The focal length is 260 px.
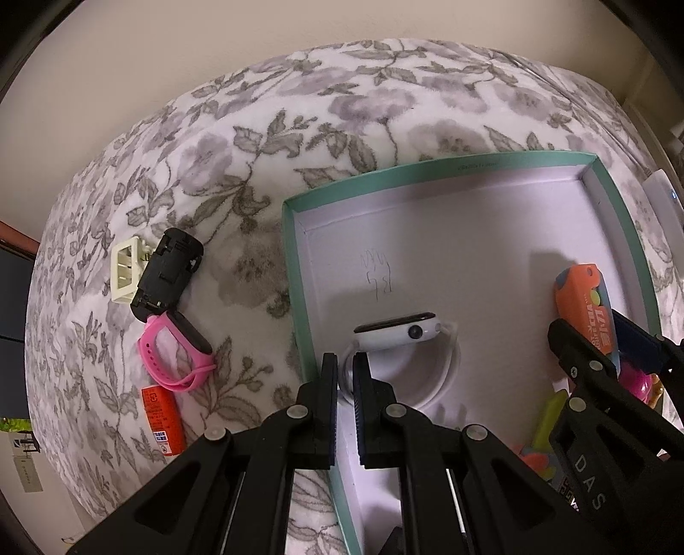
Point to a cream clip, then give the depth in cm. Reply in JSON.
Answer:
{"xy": [124, 269], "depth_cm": 15.8}

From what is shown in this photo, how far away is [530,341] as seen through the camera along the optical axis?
0.378 ft

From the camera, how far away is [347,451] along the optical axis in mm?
122

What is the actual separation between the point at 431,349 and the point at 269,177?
0.153 m

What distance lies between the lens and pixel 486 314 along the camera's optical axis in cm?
12.4

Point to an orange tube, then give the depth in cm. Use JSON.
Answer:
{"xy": [163, 421], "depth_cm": 13.1}

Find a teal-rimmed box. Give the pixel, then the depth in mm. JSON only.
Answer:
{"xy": [449, 169], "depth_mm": 124}

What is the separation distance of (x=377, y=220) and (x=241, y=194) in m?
0.101

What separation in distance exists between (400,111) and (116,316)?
30.5 cm

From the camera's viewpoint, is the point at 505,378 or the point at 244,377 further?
the point at 244,377

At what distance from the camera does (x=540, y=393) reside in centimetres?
10.7

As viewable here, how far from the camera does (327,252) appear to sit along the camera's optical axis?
147mm

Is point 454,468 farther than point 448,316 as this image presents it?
No

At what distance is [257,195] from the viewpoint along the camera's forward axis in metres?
0.168

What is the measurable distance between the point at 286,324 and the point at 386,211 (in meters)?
0.086

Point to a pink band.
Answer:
[175,350]

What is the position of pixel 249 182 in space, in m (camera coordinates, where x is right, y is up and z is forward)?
(-0.067, 0.082, 0.173)

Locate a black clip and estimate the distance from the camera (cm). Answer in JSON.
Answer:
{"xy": [169, 267], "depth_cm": 14.7}

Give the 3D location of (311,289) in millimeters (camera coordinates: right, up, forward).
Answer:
(-16, 2, 140)

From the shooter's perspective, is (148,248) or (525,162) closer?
(525,162)

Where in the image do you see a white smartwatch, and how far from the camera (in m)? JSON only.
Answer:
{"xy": [398, 333], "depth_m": 0.101}

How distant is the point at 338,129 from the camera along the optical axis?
16.8cm

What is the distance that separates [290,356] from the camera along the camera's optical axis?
0.465 ft
